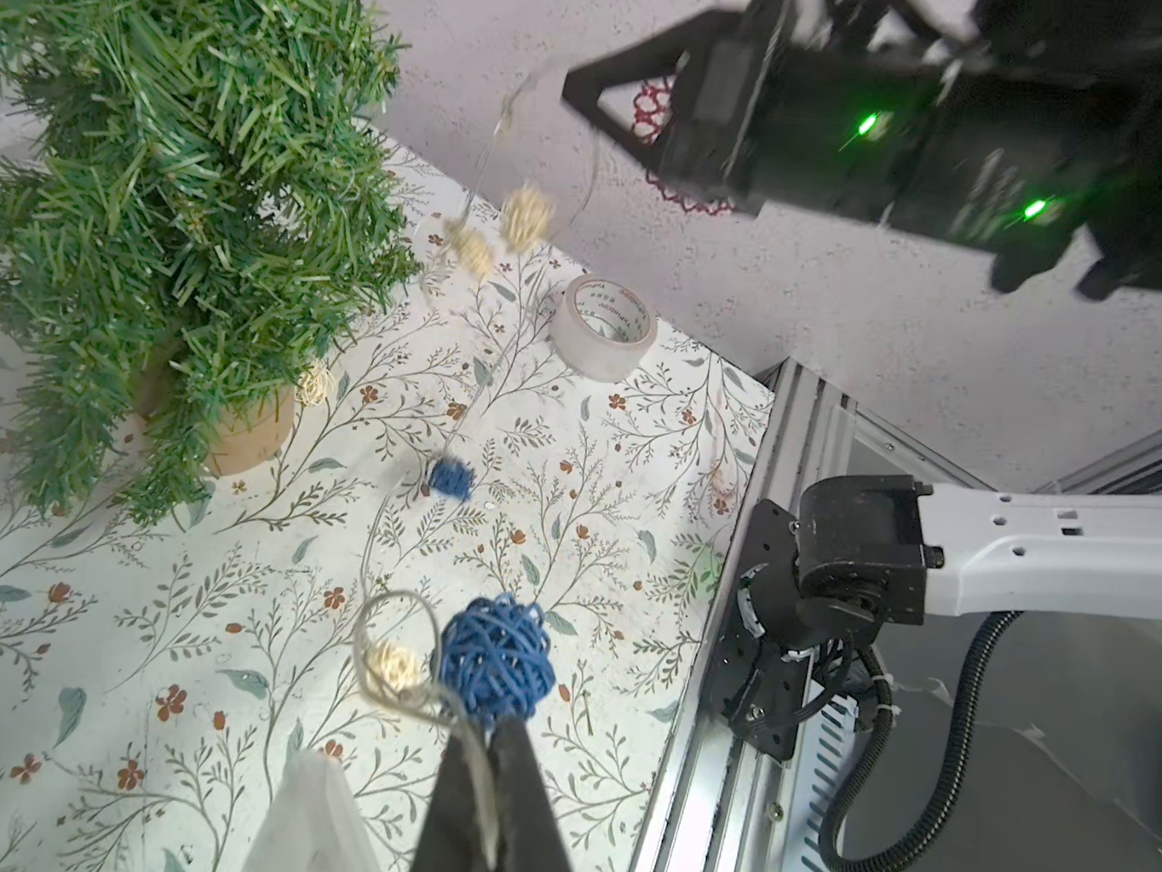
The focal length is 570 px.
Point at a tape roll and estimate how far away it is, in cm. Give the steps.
Location: (606, 351)
Endpoints: (556, 311), (648, 350)
Size in the image = √((648 − 556)² + (350 − 311)²) = 100 px
Actual size ≈ 9.3 cm
Distance from the camera = focal length × actual size ÷ size in the image = 570 × 9.3 ÷ 100 = 53.0 cm
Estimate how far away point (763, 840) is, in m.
0.377
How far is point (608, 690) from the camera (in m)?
0.401
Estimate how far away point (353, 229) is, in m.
0.261
